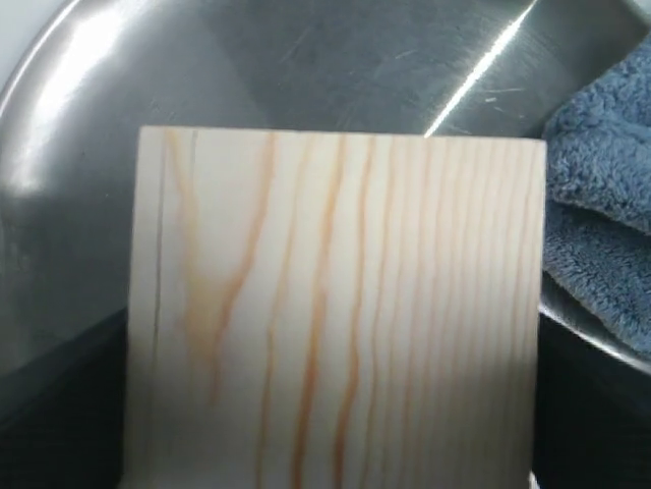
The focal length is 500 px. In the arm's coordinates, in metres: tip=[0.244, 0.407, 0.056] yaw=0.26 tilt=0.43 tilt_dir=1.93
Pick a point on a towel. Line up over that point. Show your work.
Towel: pixel (597, 221)
Going straight down, the gripper lands at: (331, 364)
Offset right in the image: about 0.083 m
Offset up in the image: about 0.038 m
Image right, in the arm's axes = (cos(yaw), sin(yaw)) = (cos(0.26), sin(0.26)) = (0.966, 0.257)
Image up, in the arm's axes = (-sin(yaw), cos(yaw)) = (-0.257, 0.966)
Move = offset right * image right + offset up * image up = 0.083 * (0.966, 0.257) + 0.038 * (-0.257, 0.966) = (0.070, 0.058) m
New position = tip + move = (0.244, 0.407) + (0.070, 0.058) = (0.314, 0.465) m
Distance to move = sqrt(0.070^2 + 0.058^2) = 0.091 m
Lined up to begin with (within 0.02 m)? 0.091 >= 0.02, so no
